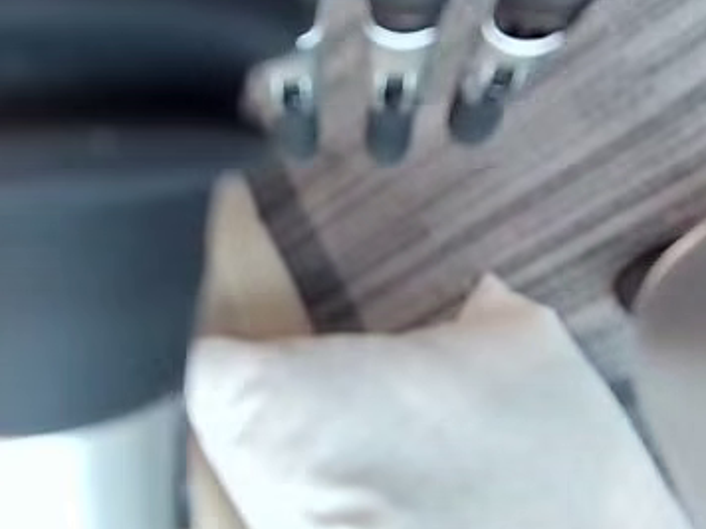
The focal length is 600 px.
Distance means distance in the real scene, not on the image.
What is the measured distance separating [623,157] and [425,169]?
182 millimetres

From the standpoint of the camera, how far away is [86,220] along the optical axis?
0.148 feet

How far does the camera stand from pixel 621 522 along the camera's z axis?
0.398 m

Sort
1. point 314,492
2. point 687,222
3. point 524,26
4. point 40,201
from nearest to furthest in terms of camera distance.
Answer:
point 40,201 < point 524,26 < point 314,492 < point 687,222

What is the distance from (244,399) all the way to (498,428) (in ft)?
0.511

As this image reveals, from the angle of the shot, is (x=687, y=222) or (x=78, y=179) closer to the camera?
(x=78, y=179)

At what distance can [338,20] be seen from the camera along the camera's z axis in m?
0.687

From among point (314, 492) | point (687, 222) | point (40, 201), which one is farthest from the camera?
point (687, 222)

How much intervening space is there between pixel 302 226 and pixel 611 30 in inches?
14.04

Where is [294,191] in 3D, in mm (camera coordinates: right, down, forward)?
(-69, -86, 692)

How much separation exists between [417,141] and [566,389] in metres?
0.304

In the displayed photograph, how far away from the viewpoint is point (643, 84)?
0.569 metres

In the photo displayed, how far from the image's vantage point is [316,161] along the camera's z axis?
26.93 inches

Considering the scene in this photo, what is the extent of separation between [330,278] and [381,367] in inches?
13.21

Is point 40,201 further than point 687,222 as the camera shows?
No

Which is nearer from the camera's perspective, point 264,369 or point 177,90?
point 177,90

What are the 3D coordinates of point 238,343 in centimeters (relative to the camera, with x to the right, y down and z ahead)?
(-6.2, 4.3, 31.7)

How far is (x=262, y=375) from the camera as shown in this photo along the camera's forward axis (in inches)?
12.08

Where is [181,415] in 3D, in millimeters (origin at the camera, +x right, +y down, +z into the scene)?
(-19, 17, 64)

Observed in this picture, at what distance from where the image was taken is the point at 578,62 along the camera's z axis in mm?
590

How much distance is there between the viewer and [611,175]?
1.882 feet

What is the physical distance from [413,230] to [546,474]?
0.320 m

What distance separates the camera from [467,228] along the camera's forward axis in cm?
61.7
